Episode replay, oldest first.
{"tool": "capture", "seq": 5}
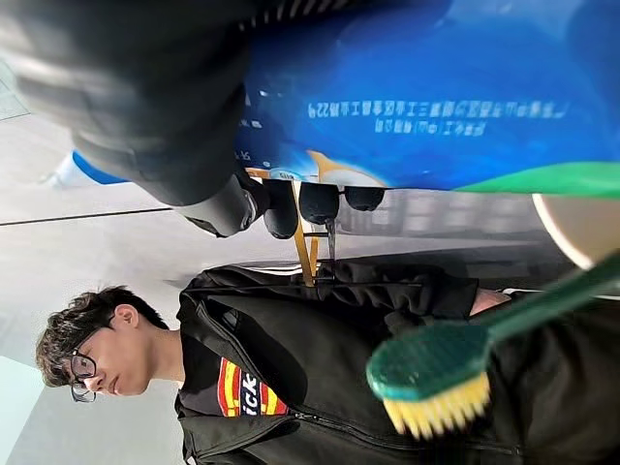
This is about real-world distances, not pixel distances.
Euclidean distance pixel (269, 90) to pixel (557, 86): 6 cm
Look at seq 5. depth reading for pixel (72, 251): 65 cm
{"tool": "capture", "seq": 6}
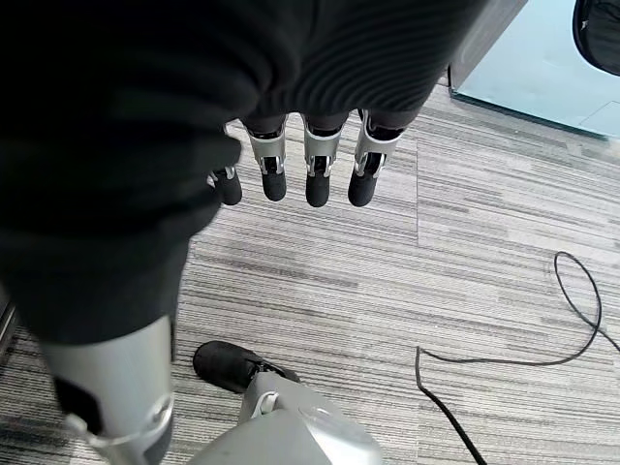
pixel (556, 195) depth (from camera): 77 cm
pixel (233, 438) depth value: 11 cm
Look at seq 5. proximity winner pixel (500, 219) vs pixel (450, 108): pixel (450, 108)
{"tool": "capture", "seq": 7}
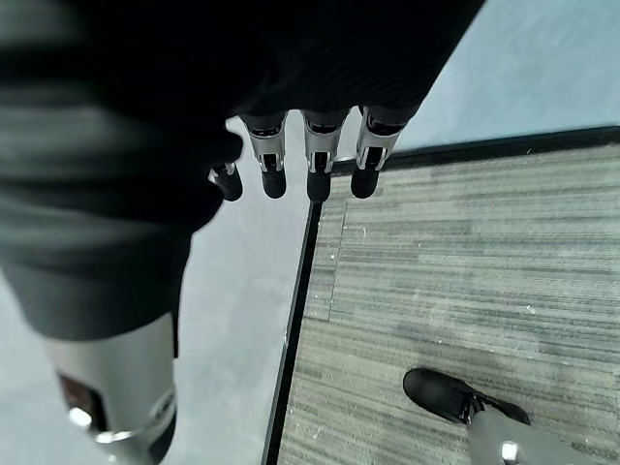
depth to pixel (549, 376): 46 cm
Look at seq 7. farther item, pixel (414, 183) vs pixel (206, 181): pixel (414, 183)
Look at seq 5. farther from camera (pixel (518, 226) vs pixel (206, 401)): pixel (206, 401)
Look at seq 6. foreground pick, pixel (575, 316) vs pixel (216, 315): pixel (216, 315)
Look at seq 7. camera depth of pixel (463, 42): 43 cm
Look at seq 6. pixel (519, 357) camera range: 61 cm
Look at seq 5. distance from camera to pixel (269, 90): 7 cm
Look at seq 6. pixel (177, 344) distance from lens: 50 cm
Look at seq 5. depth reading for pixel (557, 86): 5 cm
